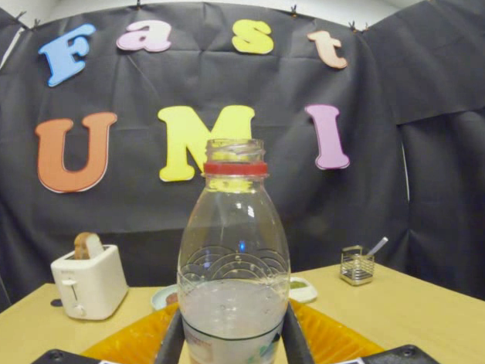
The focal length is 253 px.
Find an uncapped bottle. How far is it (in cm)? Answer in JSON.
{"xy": [233, 283], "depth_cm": 10.1}
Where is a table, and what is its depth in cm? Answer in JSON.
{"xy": [424, 321], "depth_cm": 34.1}
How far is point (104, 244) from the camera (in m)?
0.73
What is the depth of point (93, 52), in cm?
75.2
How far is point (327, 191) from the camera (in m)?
0.91
